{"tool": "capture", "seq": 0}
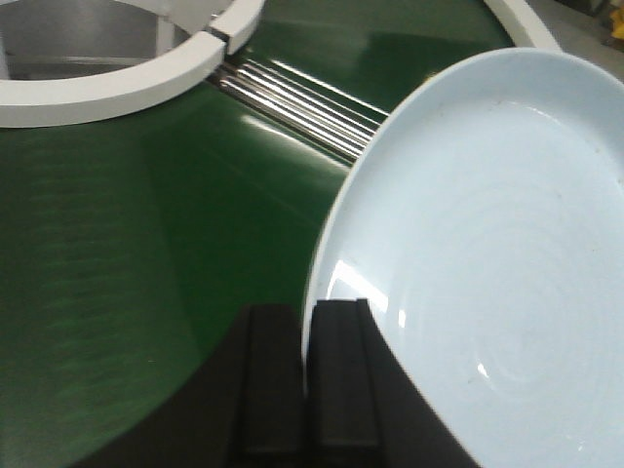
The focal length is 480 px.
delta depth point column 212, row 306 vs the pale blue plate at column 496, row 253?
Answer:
0.285 metres
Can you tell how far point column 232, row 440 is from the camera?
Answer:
0.069 metres
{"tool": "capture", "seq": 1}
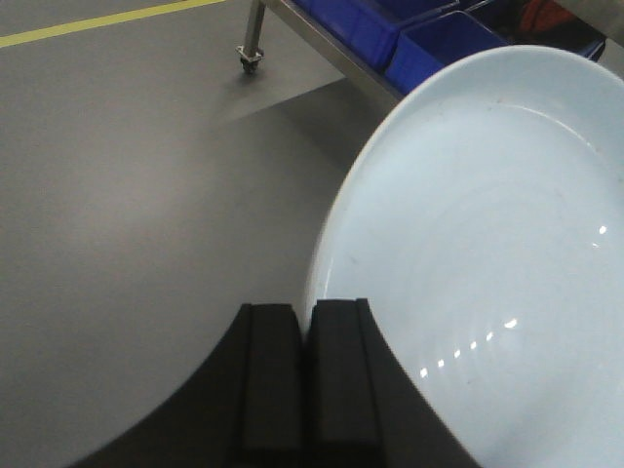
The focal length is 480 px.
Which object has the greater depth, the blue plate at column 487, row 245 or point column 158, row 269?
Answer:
point column 158, row 269
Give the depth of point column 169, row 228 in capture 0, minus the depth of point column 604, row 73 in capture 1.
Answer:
0.319 metres
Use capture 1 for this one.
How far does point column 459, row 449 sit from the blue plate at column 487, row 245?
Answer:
0.109 metres
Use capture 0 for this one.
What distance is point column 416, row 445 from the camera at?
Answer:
0.069 metres
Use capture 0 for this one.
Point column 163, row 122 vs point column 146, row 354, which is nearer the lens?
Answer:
point column 146, row 354
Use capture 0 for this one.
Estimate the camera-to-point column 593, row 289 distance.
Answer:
0.182 metres
